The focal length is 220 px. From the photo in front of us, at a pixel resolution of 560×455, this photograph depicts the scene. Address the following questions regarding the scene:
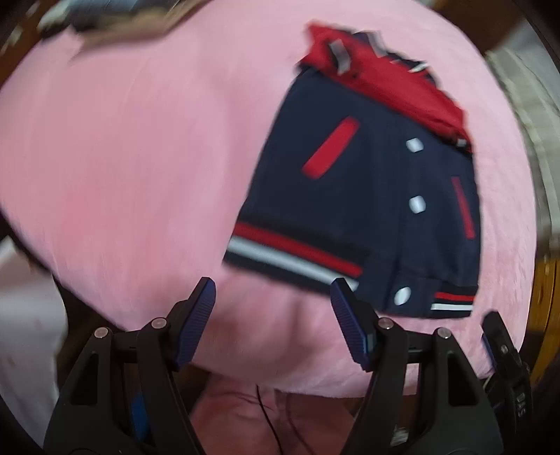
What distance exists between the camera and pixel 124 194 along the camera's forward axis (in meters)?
0.20

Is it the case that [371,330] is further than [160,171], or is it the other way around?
[160,171]

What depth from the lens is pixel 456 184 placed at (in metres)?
0.23

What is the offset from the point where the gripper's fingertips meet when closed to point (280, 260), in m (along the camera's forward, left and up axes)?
(0.064, -0.005, 0.004)

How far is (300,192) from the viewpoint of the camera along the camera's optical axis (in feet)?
0.68

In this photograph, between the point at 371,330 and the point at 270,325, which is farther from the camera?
the point at 270,325

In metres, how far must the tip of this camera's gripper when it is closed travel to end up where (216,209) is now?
0.11

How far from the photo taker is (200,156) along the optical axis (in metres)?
0.22

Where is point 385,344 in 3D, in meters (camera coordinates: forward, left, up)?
(0.061, -0.040, -0.042)

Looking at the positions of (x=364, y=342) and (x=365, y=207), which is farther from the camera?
(x=365, y=207)

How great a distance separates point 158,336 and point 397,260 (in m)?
0.22

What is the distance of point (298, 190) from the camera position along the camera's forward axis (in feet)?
0.68

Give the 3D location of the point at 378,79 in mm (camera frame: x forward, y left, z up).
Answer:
(240, -154, 219)

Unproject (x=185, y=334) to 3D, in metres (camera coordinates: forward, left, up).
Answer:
(0.074, 0.037, -0.044)

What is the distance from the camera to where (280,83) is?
9.55 inches

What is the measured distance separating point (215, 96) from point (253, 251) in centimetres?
20.0

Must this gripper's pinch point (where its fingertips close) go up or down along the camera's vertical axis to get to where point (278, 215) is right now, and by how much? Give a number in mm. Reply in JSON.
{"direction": "up", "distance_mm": 45}

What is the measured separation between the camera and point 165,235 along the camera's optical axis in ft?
0.66

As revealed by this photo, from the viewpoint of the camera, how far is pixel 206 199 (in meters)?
0.21

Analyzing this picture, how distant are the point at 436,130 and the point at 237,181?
30.5 cm

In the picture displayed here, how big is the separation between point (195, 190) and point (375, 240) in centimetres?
19.1

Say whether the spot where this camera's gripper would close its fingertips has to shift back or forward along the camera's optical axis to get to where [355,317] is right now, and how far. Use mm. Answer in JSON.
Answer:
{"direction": "back", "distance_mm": 51}

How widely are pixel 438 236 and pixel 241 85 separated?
316 mm

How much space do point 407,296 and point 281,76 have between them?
31.9cm

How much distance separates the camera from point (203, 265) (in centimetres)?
19.7
